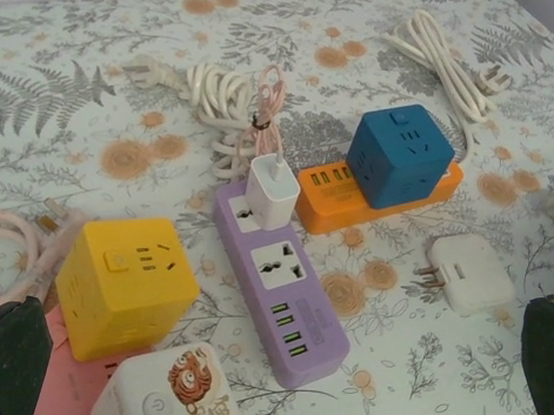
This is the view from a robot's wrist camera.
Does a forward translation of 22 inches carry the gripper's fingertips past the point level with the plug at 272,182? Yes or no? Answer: Yes
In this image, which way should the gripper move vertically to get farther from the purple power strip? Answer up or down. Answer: Up
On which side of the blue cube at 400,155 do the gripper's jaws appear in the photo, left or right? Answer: Left
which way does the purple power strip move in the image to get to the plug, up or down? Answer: Up
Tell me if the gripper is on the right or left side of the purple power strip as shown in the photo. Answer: Left
